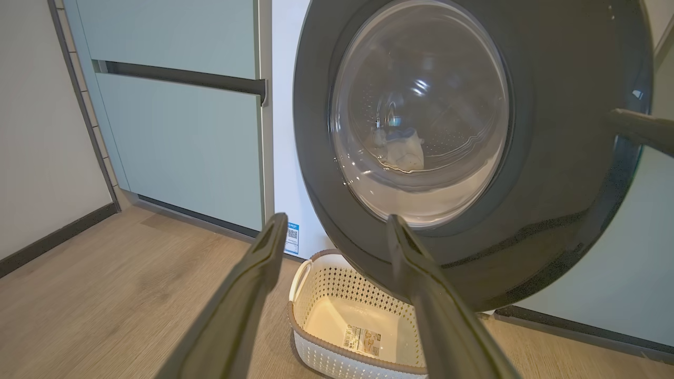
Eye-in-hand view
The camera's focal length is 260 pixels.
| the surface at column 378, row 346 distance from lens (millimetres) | 563 |
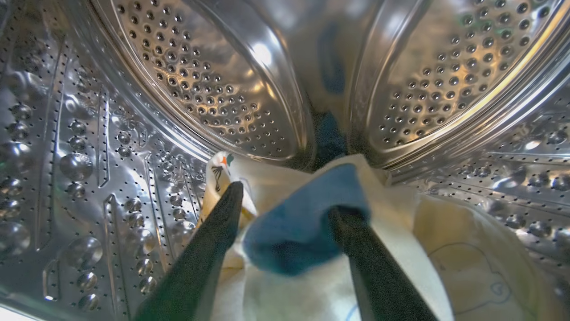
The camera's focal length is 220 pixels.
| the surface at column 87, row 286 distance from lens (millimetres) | 163 |
